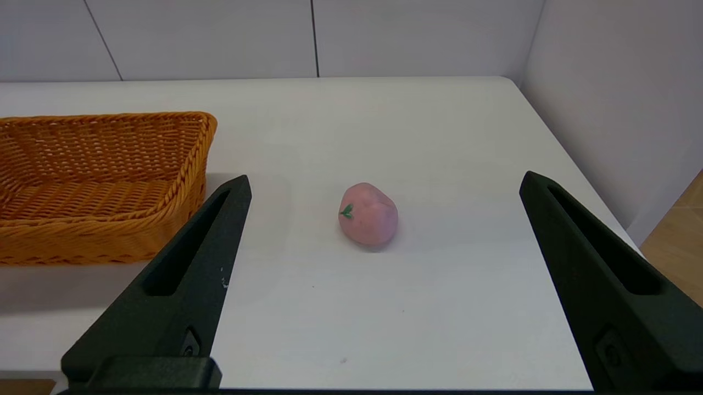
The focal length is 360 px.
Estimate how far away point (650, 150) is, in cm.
36.7
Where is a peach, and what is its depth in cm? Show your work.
Location: (368, 214)
Edge pixels: (341, 202), (396, 230)
Apparent size = √((396 - 341)² + (230 - 202)²) = 62 px
Actual size ≈ 5.6 cm
Depth = focal length · actual size / apparent size = 360 · 5.6 / 62 = 32.5 cm
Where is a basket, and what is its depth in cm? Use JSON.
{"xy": [193, 164], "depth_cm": 32.9}
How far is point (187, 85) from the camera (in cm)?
67.0
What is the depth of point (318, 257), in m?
0.330
